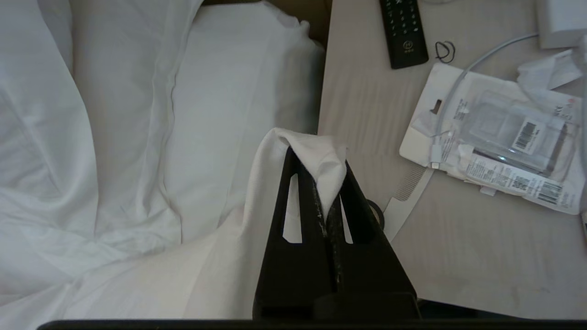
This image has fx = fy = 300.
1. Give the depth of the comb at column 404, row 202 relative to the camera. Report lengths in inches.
14 inches
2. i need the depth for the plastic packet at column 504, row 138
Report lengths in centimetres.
34 centimetres
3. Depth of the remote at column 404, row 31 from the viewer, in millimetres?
409 millimetres
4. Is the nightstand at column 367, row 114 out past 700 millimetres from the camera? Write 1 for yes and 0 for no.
0
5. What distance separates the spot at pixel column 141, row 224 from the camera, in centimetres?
34 centimetres
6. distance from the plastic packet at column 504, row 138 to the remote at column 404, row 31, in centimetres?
19 centimetres
